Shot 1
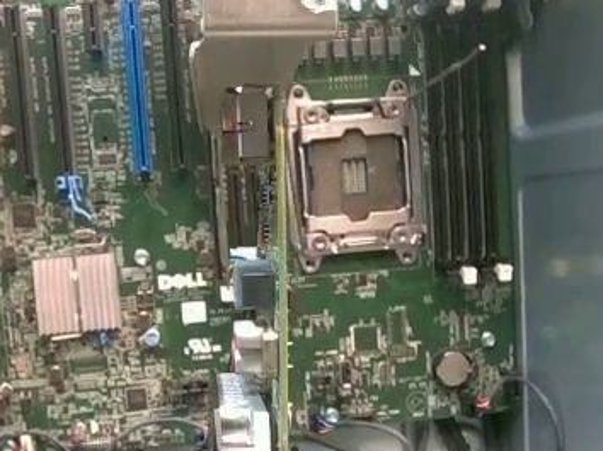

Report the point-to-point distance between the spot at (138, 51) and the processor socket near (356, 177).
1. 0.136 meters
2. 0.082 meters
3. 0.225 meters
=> 1. 0.136 meters
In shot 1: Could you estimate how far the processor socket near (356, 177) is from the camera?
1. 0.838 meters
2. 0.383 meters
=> 2. 0.383 meters
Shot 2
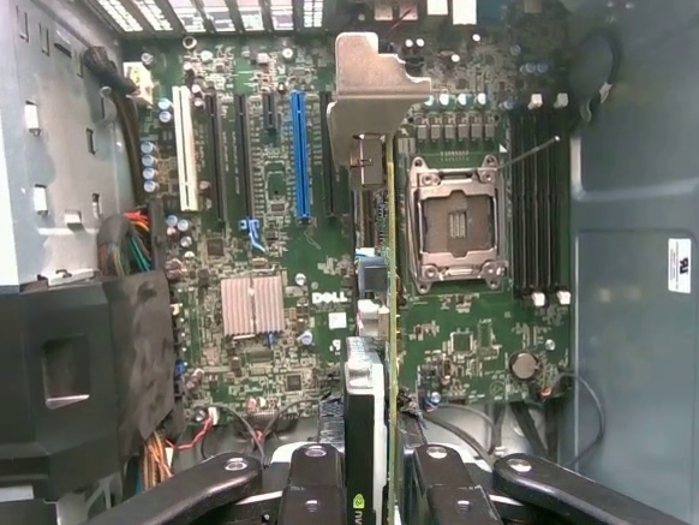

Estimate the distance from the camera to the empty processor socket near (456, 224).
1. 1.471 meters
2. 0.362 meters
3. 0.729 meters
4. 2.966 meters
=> 2. 0.362 meters
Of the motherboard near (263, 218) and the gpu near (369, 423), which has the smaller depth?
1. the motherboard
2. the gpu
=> 2. the gpu
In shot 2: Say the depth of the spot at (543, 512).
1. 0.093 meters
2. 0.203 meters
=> 1. 0.093 meters
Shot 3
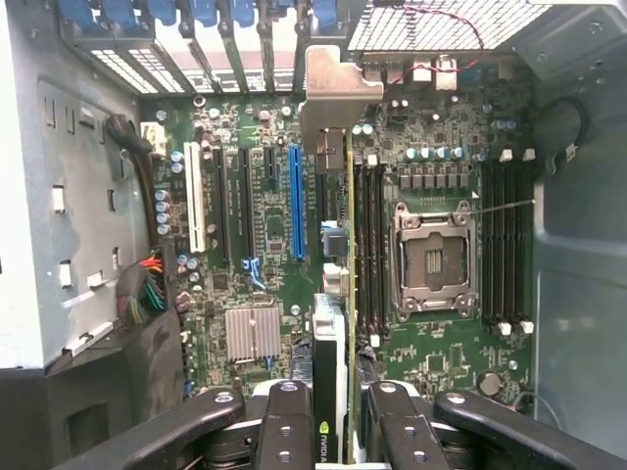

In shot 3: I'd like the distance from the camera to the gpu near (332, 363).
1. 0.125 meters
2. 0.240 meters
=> 1. 0.125 meters
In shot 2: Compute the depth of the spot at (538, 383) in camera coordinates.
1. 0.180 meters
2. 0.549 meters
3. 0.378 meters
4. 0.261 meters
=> 3. 0.378 meters
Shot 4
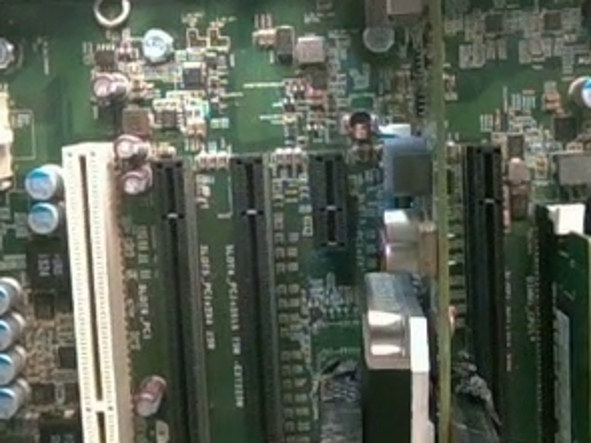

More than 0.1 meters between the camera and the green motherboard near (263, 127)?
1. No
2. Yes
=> 2. Yes
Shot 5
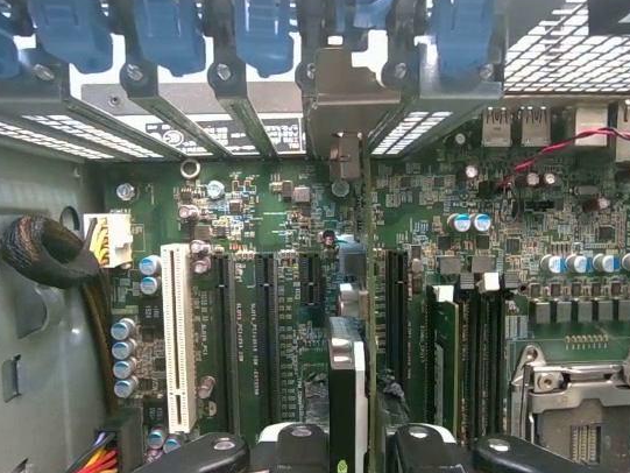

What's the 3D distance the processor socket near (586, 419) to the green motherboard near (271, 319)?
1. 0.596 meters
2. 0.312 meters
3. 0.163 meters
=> 3. 0.163 meters
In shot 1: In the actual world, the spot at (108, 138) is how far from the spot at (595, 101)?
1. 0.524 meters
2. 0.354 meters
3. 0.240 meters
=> 3. 0.240 meters
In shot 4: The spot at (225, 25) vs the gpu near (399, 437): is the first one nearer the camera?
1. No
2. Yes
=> 1. No
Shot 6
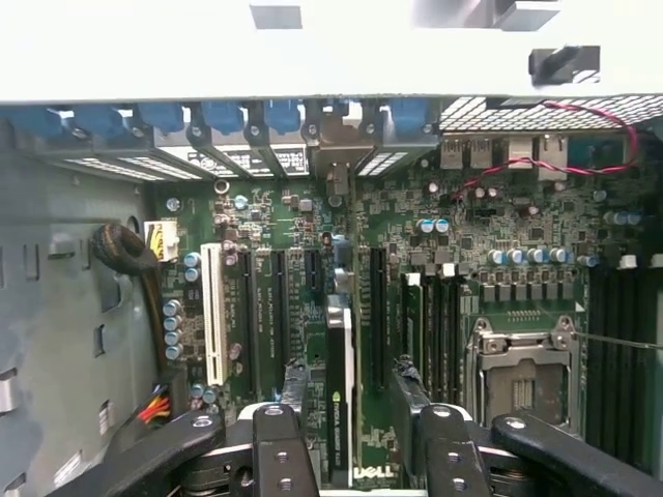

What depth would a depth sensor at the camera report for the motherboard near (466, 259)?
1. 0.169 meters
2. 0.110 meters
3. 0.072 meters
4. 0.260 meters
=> 4. 0.260 meters
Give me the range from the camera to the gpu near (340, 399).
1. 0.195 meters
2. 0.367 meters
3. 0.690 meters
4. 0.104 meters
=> 1. 0.195 meters
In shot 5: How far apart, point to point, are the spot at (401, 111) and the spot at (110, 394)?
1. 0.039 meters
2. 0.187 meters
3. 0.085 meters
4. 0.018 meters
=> 2. 0.187 meters
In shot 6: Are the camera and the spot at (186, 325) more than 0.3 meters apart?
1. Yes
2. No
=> 2. No
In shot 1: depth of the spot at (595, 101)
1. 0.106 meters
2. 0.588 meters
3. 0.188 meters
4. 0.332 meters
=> 4. 0.332 meters
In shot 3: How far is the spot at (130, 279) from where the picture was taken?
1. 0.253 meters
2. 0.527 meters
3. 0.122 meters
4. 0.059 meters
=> 1. 0.253 meters
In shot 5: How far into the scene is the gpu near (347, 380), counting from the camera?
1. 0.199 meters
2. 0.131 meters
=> 2. 0.131 meters
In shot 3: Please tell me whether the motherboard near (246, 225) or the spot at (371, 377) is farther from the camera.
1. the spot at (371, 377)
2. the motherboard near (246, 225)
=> 2. the motherboard near (246, 225)
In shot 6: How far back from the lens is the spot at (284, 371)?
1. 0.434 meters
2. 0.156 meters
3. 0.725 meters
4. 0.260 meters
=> 4. 0.260 meters
